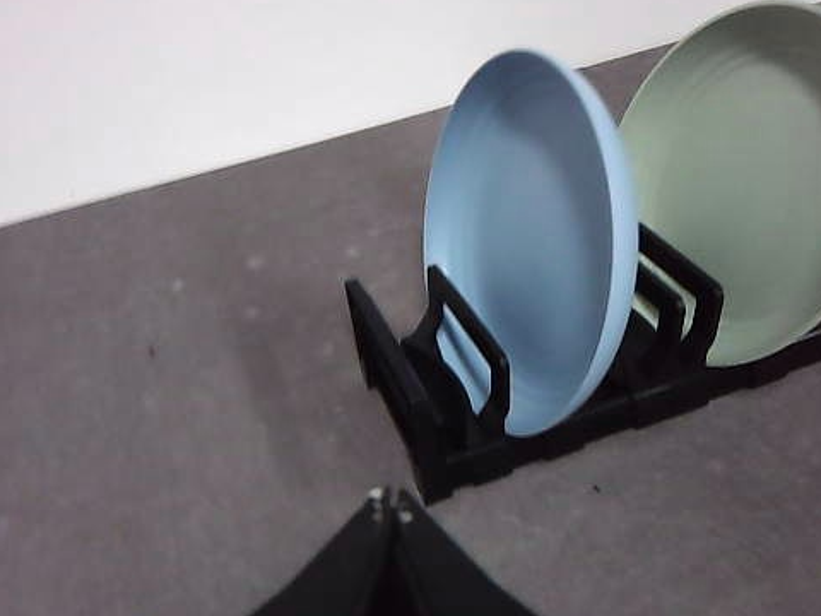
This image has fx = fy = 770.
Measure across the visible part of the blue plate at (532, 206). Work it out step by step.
Real size ≈ 18.8 cm
Edges: (531, 52), (531, 433)
Apparent size = 433 - 52 = 381 px
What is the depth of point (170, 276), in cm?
63.4
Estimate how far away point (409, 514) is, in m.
0.120
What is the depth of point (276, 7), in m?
0.715
